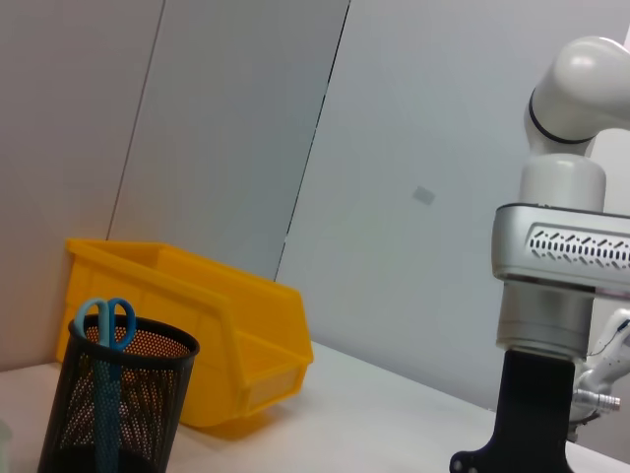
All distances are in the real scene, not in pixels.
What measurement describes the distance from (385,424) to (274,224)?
14.94 inches

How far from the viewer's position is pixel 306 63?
0.882m

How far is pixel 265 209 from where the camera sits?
2.930 feet

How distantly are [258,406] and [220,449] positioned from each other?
48 mm

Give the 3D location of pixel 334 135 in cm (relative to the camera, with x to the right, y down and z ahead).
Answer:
(4.0, -16.5, 95.6)

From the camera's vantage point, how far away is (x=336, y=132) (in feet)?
3.132

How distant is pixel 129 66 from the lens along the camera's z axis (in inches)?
22.66

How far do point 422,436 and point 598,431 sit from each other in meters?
2.159

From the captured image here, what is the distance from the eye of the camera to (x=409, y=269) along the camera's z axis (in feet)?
2.976

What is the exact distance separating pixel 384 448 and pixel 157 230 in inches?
13.32

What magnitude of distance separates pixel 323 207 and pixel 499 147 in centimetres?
28.0

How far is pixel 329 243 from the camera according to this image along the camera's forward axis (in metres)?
0.955

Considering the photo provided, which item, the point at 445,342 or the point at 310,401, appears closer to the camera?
the point at 310,401

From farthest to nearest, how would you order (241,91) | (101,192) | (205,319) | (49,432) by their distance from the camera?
1. (241,91)
2. (101,192)
3. (205,319)
4. (49,432)

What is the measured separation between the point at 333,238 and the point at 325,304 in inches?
4.12

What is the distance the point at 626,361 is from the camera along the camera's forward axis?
5.761ft

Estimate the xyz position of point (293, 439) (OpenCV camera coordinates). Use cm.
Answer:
(-1.4, 18.5, 55.4)

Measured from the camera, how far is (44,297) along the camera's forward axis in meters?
0.559

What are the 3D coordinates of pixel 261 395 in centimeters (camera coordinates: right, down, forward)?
(-4.1, 13.6, 52.3)

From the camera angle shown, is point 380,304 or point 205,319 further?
point 380,304

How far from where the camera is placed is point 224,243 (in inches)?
32.16

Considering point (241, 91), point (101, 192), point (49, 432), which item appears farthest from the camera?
point (241, 91)
